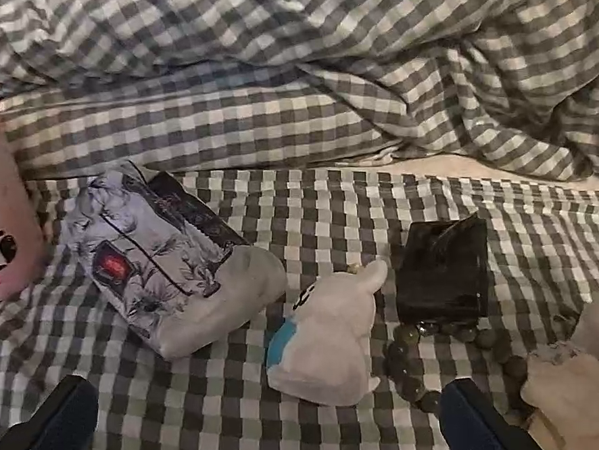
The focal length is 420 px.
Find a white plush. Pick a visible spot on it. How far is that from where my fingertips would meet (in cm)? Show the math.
Where the fingertips would meet: pixel (266, 370), depth ~ 13.1 cm
White plush: pixel (318, 355), depth ~ 17.0 cm
Ahead = object depth - fingertip depth = 17.0 - 13.1 = 3.9 cm
Right of the fingertips ~ 2.2 cm
Down from the fingertips ~ 0.4 cm
Distance = sqrt(ahead**2 + right**2 + down**2) = sqrt(3.9**2 + 2.2**2 + 0.4**2) = 4.5 cm
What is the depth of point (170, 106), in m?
0.267
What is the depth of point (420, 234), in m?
0.227
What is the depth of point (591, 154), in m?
0.264
